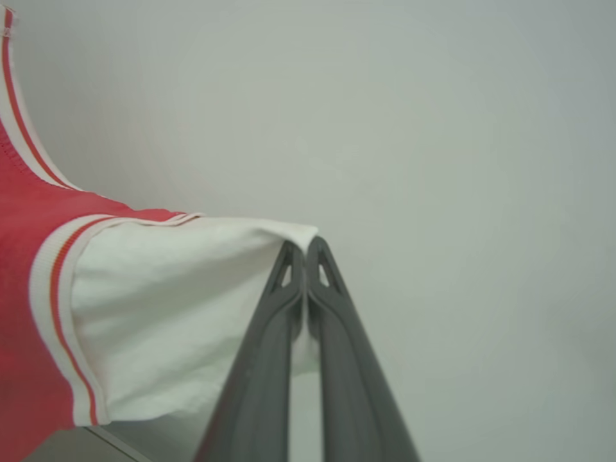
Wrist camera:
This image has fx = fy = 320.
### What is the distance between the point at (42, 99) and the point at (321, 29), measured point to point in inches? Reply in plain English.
Roughly 13.1 in in a straight line.

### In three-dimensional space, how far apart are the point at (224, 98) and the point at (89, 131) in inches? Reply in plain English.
Best guess: 6.8 in.

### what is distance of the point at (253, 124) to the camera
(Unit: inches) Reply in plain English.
Close to 13.2 in.

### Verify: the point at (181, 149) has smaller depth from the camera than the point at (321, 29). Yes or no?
No

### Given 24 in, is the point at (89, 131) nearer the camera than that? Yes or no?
Yes

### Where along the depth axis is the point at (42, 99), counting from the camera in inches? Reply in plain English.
The depth is 13.7 in.

